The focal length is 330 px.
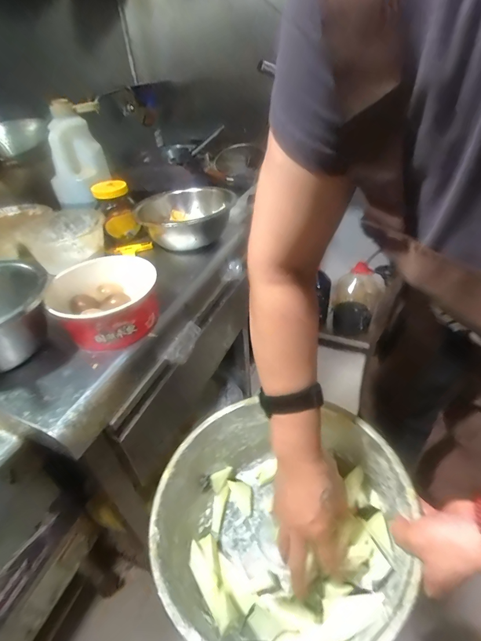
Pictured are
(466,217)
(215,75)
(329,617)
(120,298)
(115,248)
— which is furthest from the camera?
(215,75)

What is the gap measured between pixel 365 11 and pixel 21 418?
0.485 metres

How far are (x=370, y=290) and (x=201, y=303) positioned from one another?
1.046m

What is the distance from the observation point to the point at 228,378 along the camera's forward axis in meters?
1.065

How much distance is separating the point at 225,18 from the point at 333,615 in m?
1.783

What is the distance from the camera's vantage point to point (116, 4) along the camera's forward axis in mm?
1269

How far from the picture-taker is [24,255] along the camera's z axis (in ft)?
2.231

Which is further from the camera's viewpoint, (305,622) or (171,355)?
(171,355)

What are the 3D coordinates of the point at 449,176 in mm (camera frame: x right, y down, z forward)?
(132, -91, 209)

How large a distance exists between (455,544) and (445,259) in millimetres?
260

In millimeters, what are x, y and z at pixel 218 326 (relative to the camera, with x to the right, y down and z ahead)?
(-47, 13, 704)

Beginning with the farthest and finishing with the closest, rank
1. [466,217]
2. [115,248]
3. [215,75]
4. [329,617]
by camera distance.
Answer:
[215,75] → [115,248] → [329,617] → [466,217]

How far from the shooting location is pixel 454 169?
0.205 meters

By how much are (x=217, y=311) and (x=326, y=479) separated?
1.301 feet

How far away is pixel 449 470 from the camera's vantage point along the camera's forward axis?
1.830 feet

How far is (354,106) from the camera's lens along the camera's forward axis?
0.652 feet

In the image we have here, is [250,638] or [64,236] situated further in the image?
[64,236]

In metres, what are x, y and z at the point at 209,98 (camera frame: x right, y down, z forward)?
(-0.132, -0.940, 1.407)

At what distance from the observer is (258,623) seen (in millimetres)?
387

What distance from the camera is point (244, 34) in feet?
4.458

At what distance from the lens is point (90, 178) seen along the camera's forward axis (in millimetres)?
776

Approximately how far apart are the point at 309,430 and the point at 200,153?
1400mm

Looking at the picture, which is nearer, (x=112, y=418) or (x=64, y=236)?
(x=112, y=418)
